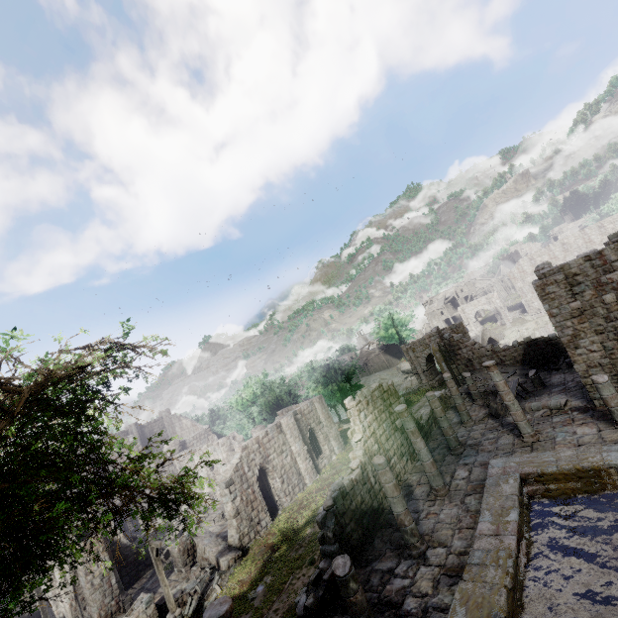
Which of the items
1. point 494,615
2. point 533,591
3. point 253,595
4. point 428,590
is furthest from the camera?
point 253,595

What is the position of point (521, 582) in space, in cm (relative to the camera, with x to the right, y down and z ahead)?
(587, 759, 870)

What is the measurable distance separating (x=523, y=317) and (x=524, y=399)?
45.9 m

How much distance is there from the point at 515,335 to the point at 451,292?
23853 millimetres

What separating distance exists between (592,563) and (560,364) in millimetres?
16988

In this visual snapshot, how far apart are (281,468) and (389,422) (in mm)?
12258

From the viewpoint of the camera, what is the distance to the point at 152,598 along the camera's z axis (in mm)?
16273

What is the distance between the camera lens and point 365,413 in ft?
54.6

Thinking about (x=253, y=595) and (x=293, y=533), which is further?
(x=293, y=533)

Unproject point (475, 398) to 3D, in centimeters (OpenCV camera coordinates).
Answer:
(1185, 642, 2245)

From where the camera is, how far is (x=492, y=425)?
18.2 metres

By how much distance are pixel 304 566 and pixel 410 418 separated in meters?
9.92

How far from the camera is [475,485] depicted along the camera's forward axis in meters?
13.4

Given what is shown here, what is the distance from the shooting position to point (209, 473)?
116ft

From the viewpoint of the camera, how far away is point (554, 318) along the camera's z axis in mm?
15478

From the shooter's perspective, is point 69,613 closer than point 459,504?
No

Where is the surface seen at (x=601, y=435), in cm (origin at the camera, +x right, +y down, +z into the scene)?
(1194, 518, 1287)

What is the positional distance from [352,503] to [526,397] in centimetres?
1351

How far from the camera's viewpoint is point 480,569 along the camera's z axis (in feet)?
29.4

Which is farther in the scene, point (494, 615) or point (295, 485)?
point (295, 485)

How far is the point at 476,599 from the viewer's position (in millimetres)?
8135

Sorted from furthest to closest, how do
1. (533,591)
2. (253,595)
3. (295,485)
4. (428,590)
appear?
(295,485) > (253,595) > (428,590) > (533,591)

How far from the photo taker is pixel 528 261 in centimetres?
5687
